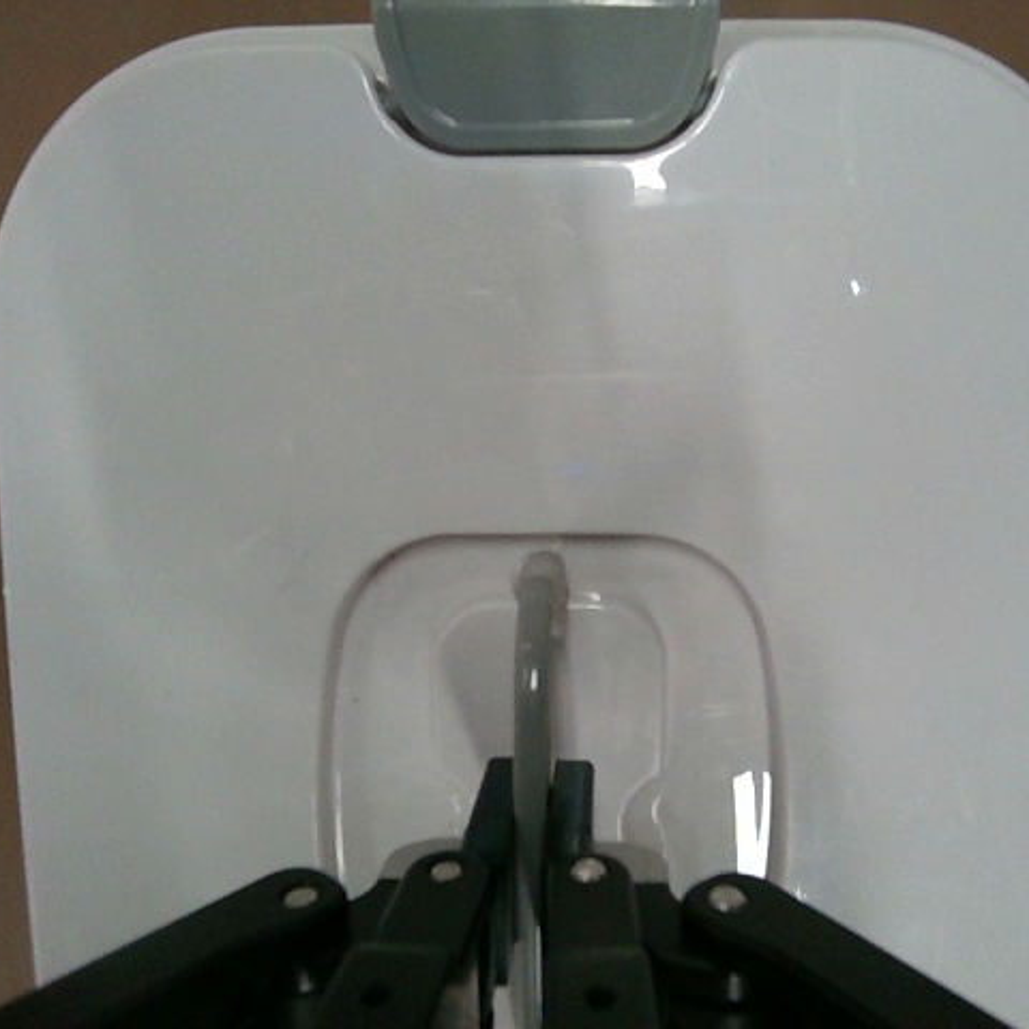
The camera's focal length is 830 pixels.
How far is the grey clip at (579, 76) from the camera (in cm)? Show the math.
Physical span ~ 5.7 cm
Endpoints: (389, 76), (708, 76)
Apparent span = 708 - 389 = 319 px
Depth = focal length * physical span / apparent span = 830 * 5.7 / 319 = 14.8 cm
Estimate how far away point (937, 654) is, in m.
0.17
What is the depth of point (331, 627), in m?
0.17
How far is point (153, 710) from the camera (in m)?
0.17
